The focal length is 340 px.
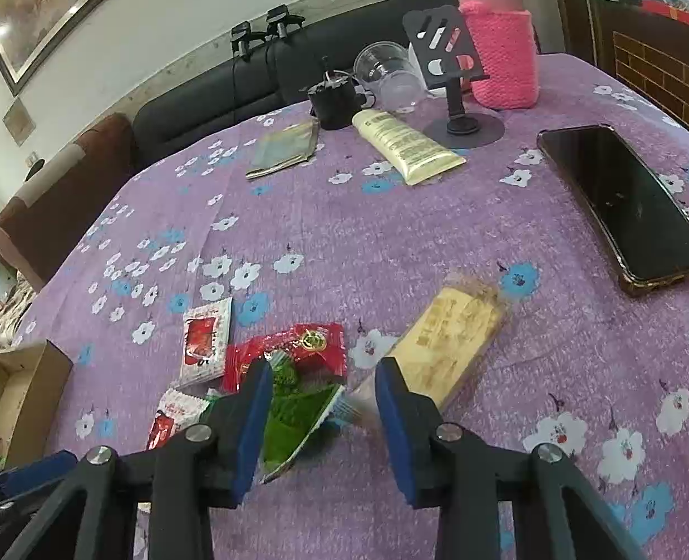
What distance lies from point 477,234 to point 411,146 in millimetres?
110

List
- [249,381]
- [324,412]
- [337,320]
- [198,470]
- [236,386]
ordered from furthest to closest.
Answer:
[337,320] > [236,386] > [324,412] > [249,381] > [198,470]

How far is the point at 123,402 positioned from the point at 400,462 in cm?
21.3

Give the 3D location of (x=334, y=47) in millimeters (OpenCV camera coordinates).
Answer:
(-24, -881, 1083)

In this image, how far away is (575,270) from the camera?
0.506 feet

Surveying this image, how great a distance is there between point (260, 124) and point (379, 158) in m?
0.290

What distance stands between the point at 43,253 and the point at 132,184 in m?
0.885

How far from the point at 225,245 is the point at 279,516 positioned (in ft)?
0.720

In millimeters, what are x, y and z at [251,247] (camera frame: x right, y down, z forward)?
(-74, -26, 266)

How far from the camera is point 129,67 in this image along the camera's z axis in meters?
1.264

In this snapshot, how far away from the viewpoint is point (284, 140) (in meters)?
0.399

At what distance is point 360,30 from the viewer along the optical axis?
104.9cm

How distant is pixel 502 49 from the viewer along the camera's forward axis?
23.9 cm

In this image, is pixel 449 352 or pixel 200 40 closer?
pixel 449 352

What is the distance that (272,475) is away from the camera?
0.121 meters

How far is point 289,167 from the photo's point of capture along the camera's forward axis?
352mm

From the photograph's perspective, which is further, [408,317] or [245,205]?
[245,205]

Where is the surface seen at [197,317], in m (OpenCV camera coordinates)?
(-0.103, 0.026, 0.224)

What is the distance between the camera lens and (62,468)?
128 mm

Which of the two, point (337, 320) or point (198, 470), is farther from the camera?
point (337, 320)

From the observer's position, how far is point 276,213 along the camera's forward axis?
289mm

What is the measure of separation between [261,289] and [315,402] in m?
0.111

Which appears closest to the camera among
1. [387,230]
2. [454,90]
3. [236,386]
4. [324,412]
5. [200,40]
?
[324,412]
